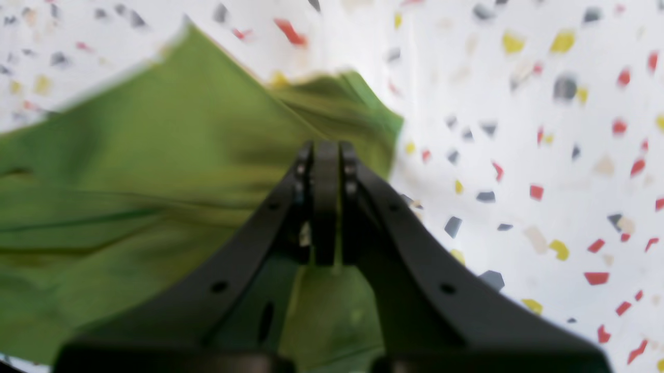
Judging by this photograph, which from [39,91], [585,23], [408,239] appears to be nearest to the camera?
[408,239]

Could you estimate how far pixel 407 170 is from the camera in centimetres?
16.3

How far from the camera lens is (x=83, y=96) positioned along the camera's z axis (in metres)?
0.170

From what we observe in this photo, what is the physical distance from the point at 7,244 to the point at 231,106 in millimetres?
157

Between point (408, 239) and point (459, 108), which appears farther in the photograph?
point (459, 108)

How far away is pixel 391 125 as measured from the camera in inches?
6.27

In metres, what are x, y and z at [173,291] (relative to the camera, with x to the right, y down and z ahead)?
(-0.032, 0.021, 0.057)

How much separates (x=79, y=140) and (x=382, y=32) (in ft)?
0.585

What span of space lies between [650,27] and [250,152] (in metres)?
0.218

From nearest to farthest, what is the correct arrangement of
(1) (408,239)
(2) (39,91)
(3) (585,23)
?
(1) (408,239) → (3) (585,23) → (2) (39,91)

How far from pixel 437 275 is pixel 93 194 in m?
0.182

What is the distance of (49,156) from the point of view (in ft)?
0.520

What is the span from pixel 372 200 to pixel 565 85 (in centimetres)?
14.1

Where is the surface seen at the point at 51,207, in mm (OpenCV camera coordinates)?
(-159, 12, 158)

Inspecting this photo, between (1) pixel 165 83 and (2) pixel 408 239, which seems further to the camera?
(1) pixel 165 83

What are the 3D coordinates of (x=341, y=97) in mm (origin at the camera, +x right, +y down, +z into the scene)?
(5, -48, 153)

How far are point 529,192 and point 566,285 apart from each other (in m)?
0.059

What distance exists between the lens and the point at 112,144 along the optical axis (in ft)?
0.509

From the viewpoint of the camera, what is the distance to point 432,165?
0.161 metres

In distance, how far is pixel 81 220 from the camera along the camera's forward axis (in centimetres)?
15.9

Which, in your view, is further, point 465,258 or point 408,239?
point 465,258

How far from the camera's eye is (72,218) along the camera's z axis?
0.158 metres

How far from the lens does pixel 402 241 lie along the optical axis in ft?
0.233
